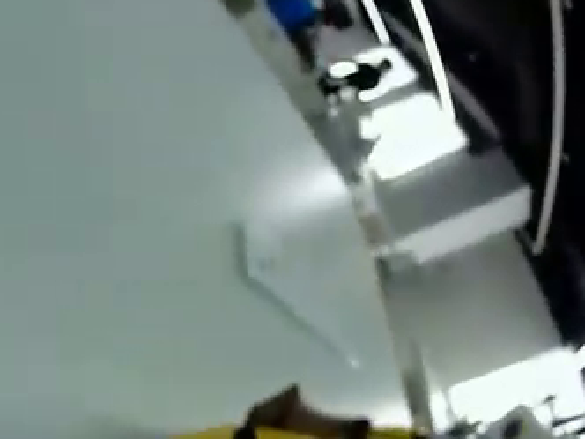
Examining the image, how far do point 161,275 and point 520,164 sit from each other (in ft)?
16.119

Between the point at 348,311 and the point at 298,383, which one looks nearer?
the point at 298,383

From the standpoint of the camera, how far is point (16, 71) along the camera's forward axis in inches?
5.15

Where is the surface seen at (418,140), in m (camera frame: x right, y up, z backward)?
(1.806, 1.156, -5.081)

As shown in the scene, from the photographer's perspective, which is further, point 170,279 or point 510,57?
point 510,57

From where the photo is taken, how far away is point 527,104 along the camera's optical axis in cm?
327.8

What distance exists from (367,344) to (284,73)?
1.920 m

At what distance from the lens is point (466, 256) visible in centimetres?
466.4

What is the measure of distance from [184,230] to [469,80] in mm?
5294

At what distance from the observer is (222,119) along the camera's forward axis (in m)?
0.367

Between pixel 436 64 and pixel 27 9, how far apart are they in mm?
5798

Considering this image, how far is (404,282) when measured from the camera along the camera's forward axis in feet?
14.495

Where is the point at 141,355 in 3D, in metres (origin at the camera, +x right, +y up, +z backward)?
(-0.064, -0.058, -0.145)

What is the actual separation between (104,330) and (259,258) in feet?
0.615

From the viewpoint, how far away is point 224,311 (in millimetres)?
226

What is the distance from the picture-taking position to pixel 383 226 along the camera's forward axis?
144.73 inches

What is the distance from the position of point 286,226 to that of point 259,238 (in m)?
0.094

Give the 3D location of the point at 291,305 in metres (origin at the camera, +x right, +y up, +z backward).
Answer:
(0.000, -0.079, -0.338)

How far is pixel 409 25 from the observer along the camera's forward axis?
5591mm

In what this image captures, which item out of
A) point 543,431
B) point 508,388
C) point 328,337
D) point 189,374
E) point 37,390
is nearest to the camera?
point 37,390

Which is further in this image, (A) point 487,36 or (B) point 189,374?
(A) point 487,36

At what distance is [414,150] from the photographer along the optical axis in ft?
16.414

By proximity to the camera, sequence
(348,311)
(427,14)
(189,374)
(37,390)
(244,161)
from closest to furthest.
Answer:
(37,390), (189,374), (244,161), (348,311), (427,14)
